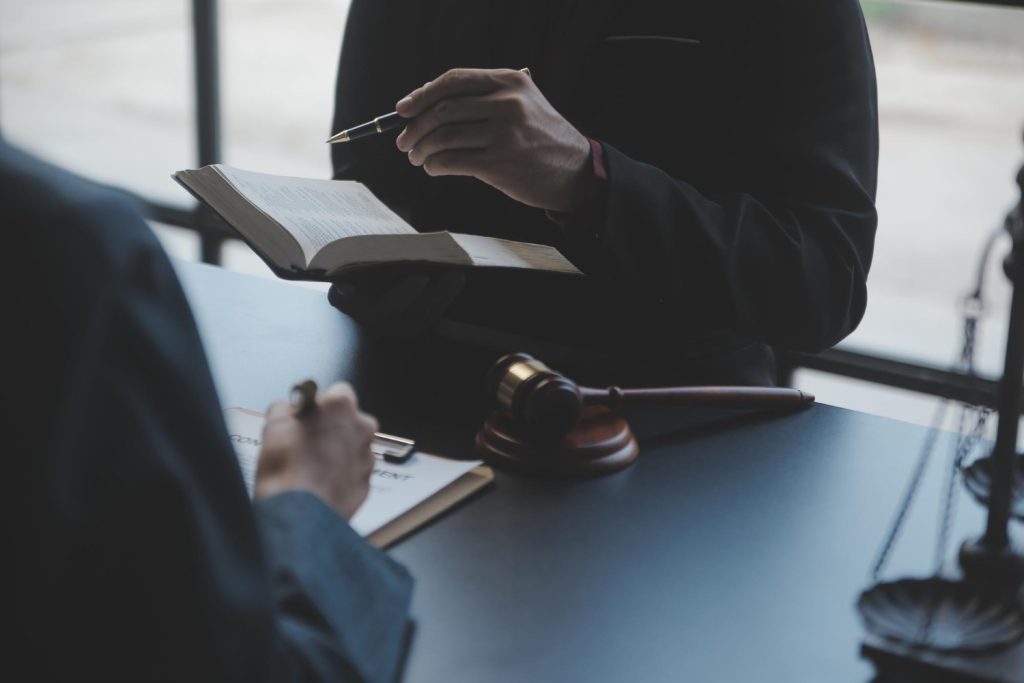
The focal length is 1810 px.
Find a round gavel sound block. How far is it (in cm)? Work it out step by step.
Position in the image: (560, 455)
Edges: (476, 449), (638, 446)
Size in the image = sqrt((638 - 476)^2 + (449 - 446)^2) = 162 px
Real size ≈ 10.4 cm
Depth = focal length * real size / size in the image = 1810 * 10.4 / 162 = 116.2 cm
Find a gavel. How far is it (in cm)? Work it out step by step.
Position in the image: (566, 399)
Edges: (489, 393), (812, 399)
Size in the image = sqrt((812 - 489)^2 + (399 - 393)^2) = 323 px
Real size ≈ 20.9 cm
Depth = focal length * real size / size in the image = 1810 * 20.9 / 323 = 117.1 cm
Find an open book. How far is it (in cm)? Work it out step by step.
Position in the image: (343, 228)
Edges: (174, 176), (577, 271)
Size in the image = sqrt((577 - 174)^2 + (271 - 176)^2) = 414 px
Real size ≈ 29.5 cm
Depth = focal length * real size / size in the image = 1810 * 29.5 / 414 = 129.0 cm
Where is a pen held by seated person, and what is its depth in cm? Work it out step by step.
Position in the image: (378, 124)
Edges: (329, 142), (529, 73)
Size in the image = sqrt((529 - 329)^2 + (142 - 73)^2) = 212 px
Real size ≈ 15.5 cm
Depth = focal length * real size / size in the image = 1810 * 15.5 / 212 = 132.3 cm
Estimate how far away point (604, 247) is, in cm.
134.1
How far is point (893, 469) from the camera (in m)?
1.192
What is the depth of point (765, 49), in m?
1.433
